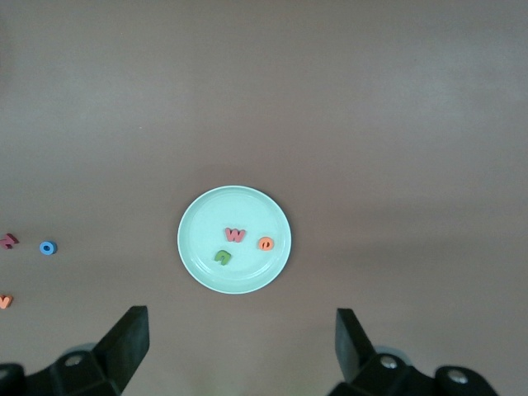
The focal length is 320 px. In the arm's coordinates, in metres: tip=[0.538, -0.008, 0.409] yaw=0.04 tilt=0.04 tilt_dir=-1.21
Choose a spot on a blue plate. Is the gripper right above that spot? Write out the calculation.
Blue plate: pixel (232, 267)
Spot straight below the gripper: (254, 198)
Offset right in the image ≈ -0.044 m
Offset up in the image ≈ -0.130 m
Image right, in the arm's axes = (cos(yaw), sin(yaw)) = (cos(0.04), sin(0.04)) = (0.999, 0.040)
Image up, in the arm's axes = (-sin(yaw), cos(yaw)) = (-0.040, 0.999)
Move = offset right × image right + offset up × image up = -0.044 × (0.999, 0.040) + (-0.130) × (-0.040, 0.999) = (-0.039, -0.132) m
Target = tip + move = (0.538, -0.008) + (-0.039, -0.132) = (0.499, -0.140) m
Length of the move = √((-0.039)² + (-0.132)²) = 0.138 m
Lined up (within 0.02 m)? 0.138 ≥ 0.02, so no
